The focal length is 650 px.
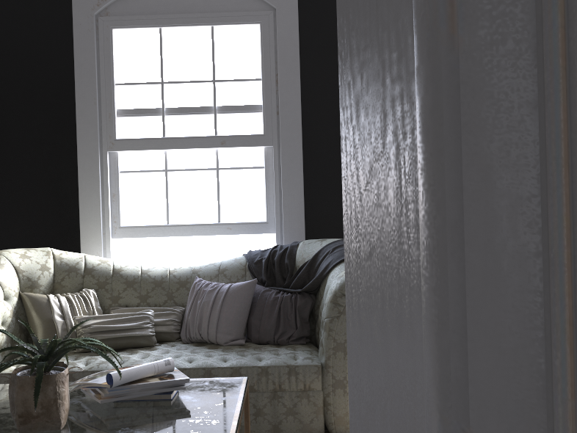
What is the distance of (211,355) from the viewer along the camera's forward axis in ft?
13.3

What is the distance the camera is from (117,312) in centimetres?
460

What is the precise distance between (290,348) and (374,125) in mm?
4008

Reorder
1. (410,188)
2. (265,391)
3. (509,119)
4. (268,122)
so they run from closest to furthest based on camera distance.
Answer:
(509,119), (410,188), (265,391), (268,122)

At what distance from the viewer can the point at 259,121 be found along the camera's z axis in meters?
5.38

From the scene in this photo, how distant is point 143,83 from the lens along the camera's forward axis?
5.37 m

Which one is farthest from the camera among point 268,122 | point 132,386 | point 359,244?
point 268,122

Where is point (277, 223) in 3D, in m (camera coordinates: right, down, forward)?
(-0.09, 0.06, 5.34)

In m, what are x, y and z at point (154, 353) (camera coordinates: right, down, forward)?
(-0.86, 0.87, 4.12)

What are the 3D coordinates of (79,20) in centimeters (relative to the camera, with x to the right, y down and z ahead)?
(-170, -160, 533)

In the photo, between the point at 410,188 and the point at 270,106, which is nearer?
the point at 410,188

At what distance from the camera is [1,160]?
5.43 meters

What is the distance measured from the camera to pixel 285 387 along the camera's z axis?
377 cm

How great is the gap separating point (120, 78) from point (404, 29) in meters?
5.45

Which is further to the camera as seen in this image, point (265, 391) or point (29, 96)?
point (29, 96)

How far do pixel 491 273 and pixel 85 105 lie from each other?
548 cm

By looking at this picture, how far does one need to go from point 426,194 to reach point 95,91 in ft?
17.9

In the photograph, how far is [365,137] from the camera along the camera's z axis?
0.26 m

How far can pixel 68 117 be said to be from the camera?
17.9 ft

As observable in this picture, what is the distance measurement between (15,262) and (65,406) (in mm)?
2563

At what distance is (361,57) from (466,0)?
0.23 ft

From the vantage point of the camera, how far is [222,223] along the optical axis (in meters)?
5.39

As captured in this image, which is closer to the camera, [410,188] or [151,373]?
[410,188]
